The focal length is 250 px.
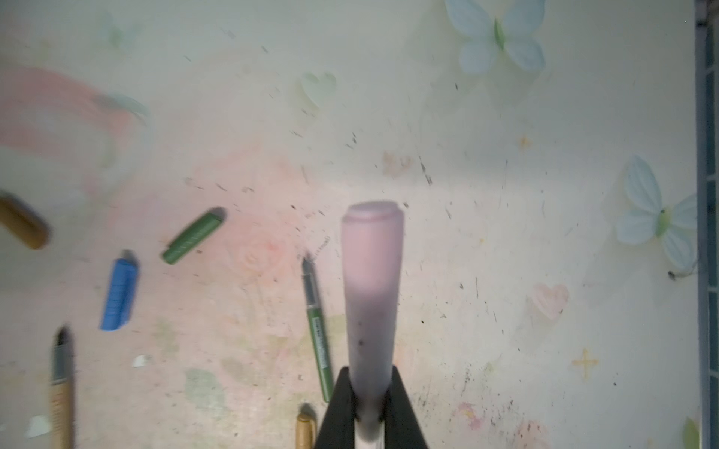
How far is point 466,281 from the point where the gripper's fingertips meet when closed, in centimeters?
18.1

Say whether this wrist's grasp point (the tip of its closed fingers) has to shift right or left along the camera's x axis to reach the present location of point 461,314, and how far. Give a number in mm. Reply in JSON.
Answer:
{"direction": "right", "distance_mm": 94}

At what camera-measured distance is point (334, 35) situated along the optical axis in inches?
9.84

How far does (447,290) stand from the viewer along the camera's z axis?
0.245 metres

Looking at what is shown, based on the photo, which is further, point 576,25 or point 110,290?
point 576,25

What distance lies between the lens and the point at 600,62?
261mm

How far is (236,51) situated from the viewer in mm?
245

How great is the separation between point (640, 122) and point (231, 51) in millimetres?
417

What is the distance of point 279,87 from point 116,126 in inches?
6.12

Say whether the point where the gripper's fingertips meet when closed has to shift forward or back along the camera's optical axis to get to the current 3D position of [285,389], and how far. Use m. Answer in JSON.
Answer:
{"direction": "forward", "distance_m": 0.140}

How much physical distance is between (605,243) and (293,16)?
1.231 feet

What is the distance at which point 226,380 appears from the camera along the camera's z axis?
232mm

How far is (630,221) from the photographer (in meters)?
0.256

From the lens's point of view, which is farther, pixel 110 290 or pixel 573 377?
pixel 573 377

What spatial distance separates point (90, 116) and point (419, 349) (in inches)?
14.62

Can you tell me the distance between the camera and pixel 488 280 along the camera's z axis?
0.811 ft

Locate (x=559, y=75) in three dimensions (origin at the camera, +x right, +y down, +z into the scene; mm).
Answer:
(198, -154, 259)

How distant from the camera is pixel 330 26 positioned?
0.820 ft

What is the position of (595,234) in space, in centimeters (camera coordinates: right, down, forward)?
(23.1, -0.1, 25.4)

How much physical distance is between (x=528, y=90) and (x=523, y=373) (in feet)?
0.866

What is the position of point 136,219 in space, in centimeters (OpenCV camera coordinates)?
(-21.3, -1.4, 23.5)

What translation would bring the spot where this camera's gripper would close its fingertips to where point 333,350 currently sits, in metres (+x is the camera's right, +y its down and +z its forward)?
(-0.029, 0.051, 0.144)

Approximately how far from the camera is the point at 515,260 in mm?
249

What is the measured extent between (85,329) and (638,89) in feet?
1.910

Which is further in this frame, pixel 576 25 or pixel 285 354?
pixel 576 25
